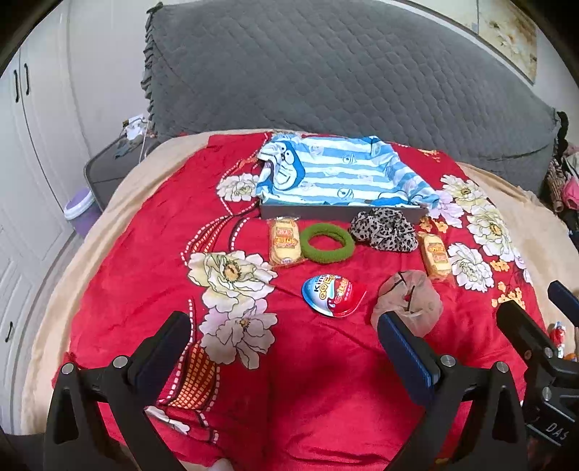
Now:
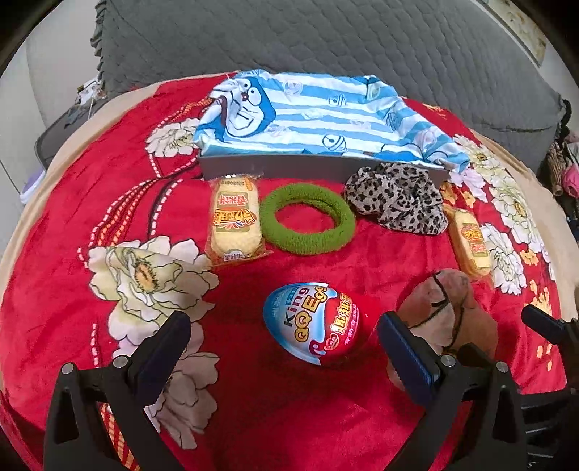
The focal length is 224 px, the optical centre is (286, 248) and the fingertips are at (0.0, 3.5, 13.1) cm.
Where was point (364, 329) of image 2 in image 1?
[356, 297]
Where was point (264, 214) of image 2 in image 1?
[302, 240]
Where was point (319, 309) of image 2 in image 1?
[331, 282]
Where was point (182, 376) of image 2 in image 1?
[256, 321]
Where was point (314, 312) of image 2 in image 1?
[329, 283]
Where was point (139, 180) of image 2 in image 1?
[218, 215]
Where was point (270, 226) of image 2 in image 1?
[305, 247]
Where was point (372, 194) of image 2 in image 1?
[364, 228]
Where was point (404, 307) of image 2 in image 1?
[381, 288]
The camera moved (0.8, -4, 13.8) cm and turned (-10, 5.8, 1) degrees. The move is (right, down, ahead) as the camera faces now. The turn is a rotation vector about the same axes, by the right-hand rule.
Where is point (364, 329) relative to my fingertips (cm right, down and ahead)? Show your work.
Match in image 1: (356, 297)
Lens distortion: small
Without the rotation = (356, 297) rotated by (10, -5.8, -1) degrees = (331, 255)
Disparity in y = 255 - 329 = -74 px
Pixels from centre = 255 - 248 = 7 px
Depth = (focal length × move down - pixels from centre × move ahead) / disparity = (224 × (-4) - 7 × 13.8) / (-74) = (-896 - 96.6) / (-74) = -992.6 / (-74) = 13.4 cm
Right of the camera ≈ 5.1 cm
Down from the camera ≈ 5.3 cm
From the fingertips = (right, down, depth) - fingertips = (5.1, 5.3, 13.4) - (0.0, 3.5, 13.1) = (5.1, 1.8, 0.3) cm
Between the fingers? no
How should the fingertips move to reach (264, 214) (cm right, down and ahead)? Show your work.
Match in image 1: (302, 240)
Lens distortion: small
Without the rotation = (302, 240) rotated by (10, -5.8, -1) degrees = (279, 200)
Disparity in x = 279 - 264 = 15 px
Pixels from centre = 279 - 286 = -7 px
Depth = (focal length × move right - pixels from centre × move ahead) / disparity = (224 × 0.8 - (-7) × 13.8) / 15 = (179.2 - (-96.6)) / 15 = 275.8 / 15 = 18.4 cm
Right of the camera = (x - centre x) × depth / focal length = (264 - 286) × 18.4 / 224 = -1.8 cm
Down from the camera = (y - centre y) × depth / focal length = (214 - 248) × 18.4 / 224 = -2.8 cm
From the fingertips = (right, down, depth) - fingertips = (-1.8, -2.8, 18.4) - (0.0, 3.5, 13.1) = (-1.8, -6.3, 5.3) cm
Between the fingers? no
